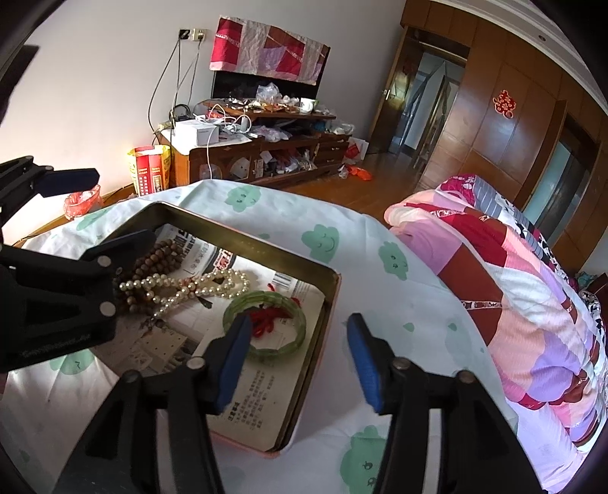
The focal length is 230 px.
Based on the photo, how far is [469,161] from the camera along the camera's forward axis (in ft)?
6.539

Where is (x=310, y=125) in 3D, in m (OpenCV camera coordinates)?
(0.103, -0.981, 1.518)

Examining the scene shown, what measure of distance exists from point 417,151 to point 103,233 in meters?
4.582

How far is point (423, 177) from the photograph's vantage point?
101.07 inches

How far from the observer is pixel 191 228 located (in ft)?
0.706

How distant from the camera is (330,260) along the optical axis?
0.847 feet

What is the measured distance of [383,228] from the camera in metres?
0.321

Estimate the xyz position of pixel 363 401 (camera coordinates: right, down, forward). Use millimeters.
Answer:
(53, 113, 154)

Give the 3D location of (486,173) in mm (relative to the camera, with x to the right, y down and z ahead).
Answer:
(2196, -984, 1886)

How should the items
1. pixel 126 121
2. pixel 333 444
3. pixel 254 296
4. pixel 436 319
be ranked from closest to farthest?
pixel 333 444 < pixel 254 296 < pixel 436 319 < pixel 126 121

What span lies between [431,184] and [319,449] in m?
3.123

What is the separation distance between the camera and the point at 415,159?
3481mm

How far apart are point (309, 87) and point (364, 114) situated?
3.998 feet

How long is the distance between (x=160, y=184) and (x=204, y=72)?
0.738 m

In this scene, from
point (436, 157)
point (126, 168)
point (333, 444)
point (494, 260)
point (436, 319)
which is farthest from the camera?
point (436, 157)

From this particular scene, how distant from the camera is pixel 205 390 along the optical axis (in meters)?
0.063

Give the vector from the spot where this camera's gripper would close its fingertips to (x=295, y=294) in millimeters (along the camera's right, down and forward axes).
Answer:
(-2, -4, 84)

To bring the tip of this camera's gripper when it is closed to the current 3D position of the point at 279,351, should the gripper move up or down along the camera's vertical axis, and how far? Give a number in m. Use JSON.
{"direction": "down", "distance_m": 0.031}

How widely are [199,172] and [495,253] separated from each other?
49.19 inches

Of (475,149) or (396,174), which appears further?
(396,174)

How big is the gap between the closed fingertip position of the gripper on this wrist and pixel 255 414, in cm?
7.4

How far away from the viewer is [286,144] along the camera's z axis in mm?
1342

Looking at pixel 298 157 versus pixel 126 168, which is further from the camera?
pixel 298 157

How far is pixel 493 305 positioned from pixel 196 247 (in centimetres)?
52.7

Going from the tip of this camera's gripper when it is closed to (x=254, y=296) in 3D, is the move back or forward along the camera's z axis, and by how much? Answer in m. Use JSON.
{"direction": "forward", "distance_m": 0.060}

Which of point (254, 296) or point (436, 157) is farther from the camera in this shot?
point (436, 157)

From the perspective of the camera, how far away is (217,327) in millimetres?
174
